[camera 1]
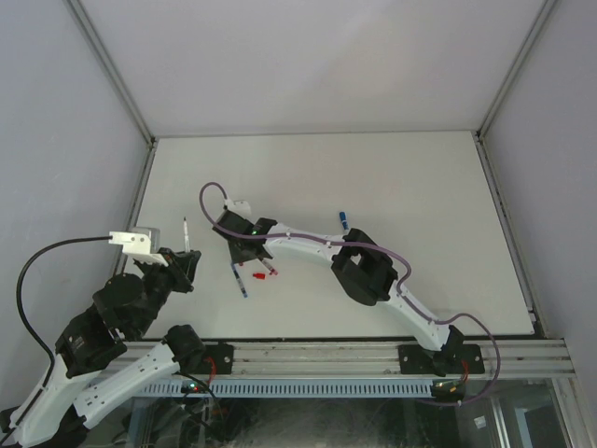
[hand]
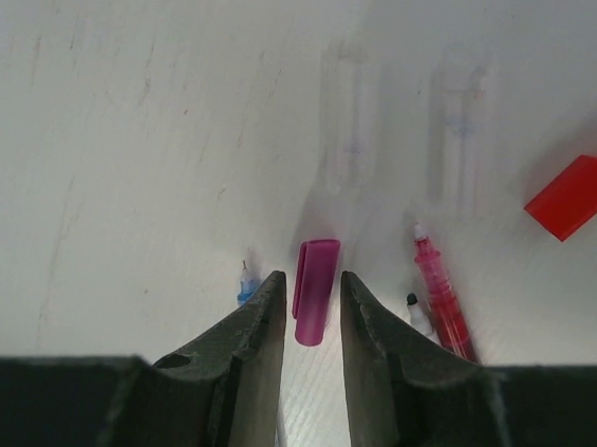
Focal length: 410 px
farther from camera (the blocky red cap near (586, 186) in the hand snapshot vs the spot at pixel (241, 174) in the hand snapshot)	The spot at pixel (241, 174) in the hand snapshot.
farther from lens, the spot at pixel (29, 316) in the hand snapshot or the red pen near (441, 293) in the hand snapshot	The spot at pixel (29, 316) in the hand snapshot.
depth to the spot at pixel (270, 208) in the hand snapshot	0.153 meters.
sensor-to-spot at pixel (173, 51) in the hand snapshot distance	0.147 meters.
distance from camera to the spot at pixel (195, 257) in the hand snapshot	0.167 meters.
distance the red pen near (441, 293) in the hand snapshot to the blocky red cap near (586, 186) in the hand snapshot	0.055 meters.
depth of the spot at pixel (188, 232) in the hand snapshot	0.165 meters.
